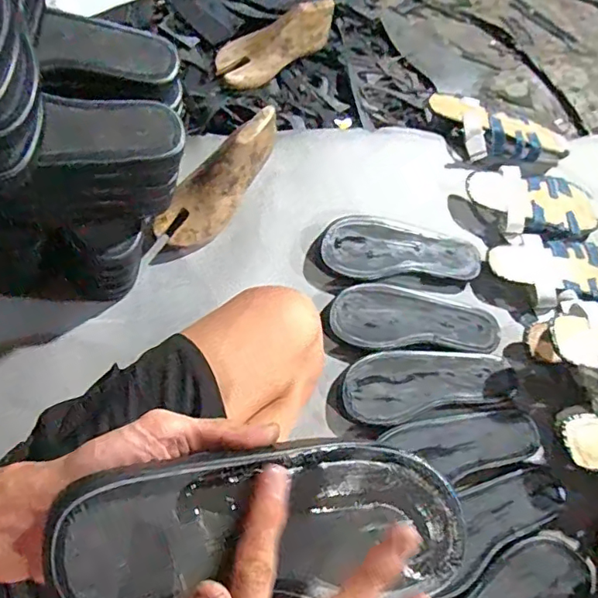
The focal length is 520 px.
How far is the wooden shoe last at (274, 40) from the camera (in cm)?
83.7
